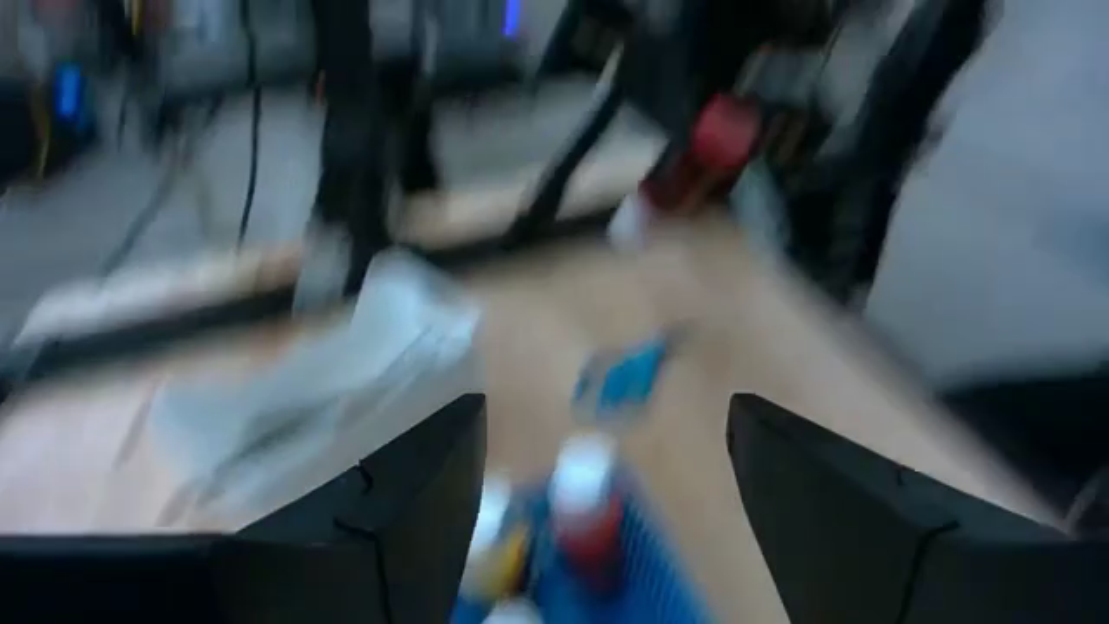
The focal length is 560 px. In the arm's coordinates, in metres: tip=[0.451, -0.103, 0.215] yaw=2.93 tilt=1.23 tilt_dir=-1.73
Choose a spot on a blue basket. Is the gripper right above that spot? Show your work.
Blue basket: pixel (633, 546)
Going straight down, the gripper lands: below the image
Gap right in the image ≈ 0.000 m
Gap up in the image ≈ 0.079 m
Image right, in the arm's axes = (cos(yaw), sin(yaw)) = (cos(2.93), sin(2.93)) = (-0.978, 0.210)
Image up, in the arm's axes = (-sin(yaw), cos(yaw)) = (-0.210, -0.978)
Move = gap right * image right + gap up * image up = 0.000 * (-0.978, 0.210) + 0.079 * (-0.210, -0.978) = (-0.017, -0.077) m
Target = tip + move = (0.451, -0.103) + (-0.017, -0.077) = (0.434, -0.180) m
Length of the move = sqrt((-0.017)^2 + (-0.077)^2) = 0.079 m
Lined up (within 0.02 m)? 0.079 >= 0.02, so no
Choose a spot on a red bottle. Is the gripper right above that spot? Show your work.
Red bottle: pixel (702, 143)
Going straight down, the gripper lands: below the image
Gap right in the image ≈ 0.061 m
Gap up in the image ≈ 0.221 m
Image right, in the arm's axes = (cos(yaw), sin(yaw)) = (cos(2.93), sin(2.93)) = (-0.978, 0.210)
Image up, in the arm's axes = (-sin(yaw), cos(yaw)) = (-0.210, -0.978)
Move = gap right * image right + gap up * image up = 0.061 * (-0.978, 0.210) + 0.221 * (-0.210, -0.978) = (-0.106, -0.203) m
Target = tip + move = (0.451, -0.103) + (-0.106, -0.203) = (0.345, -0.306) m
Length of the move = sqrt((-0.106)^2 + (-0.203)^2) = 0.229 m
Lined up (within 0.02 m)? 0.229 >= 0.02, so no
